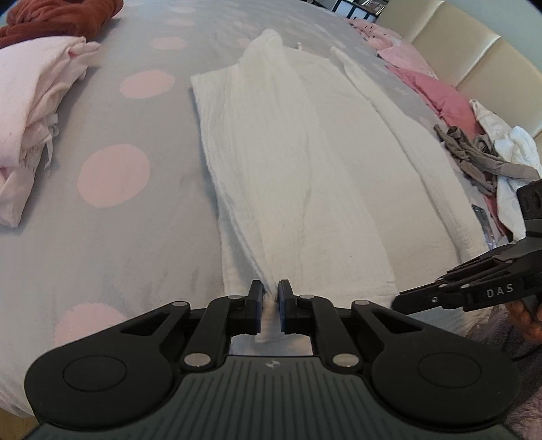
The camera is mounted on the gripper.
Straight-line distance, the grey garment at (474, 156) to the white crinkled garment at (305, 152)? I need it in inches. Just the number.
22.0

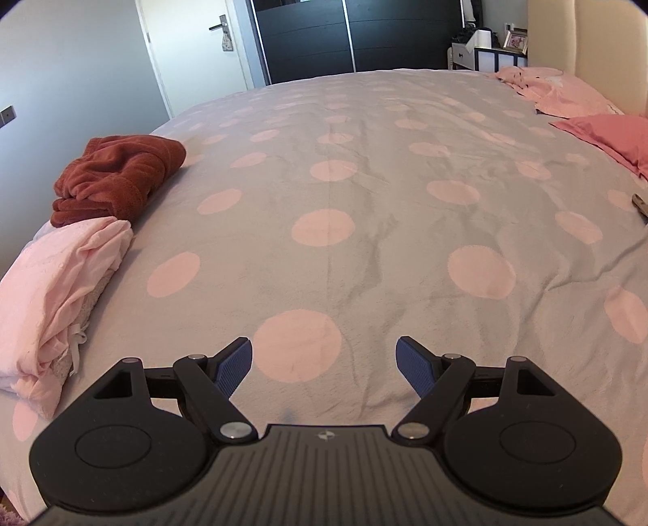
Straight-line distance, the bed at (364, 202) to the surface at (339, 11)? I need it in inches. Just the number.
88.5

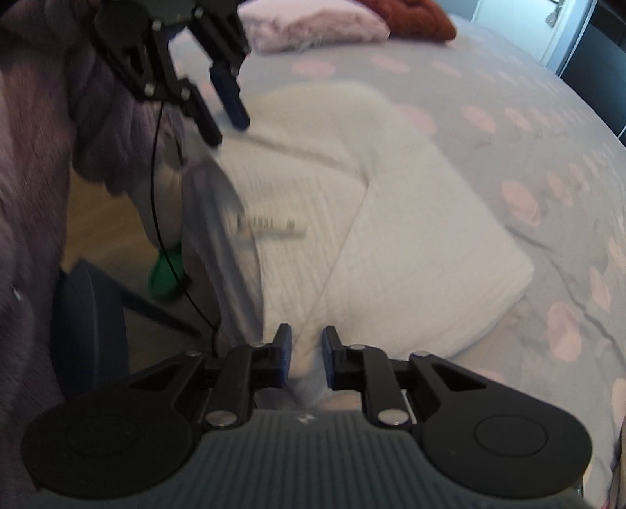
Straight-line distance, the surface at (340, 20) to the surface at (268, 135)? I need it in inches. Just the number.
15.2

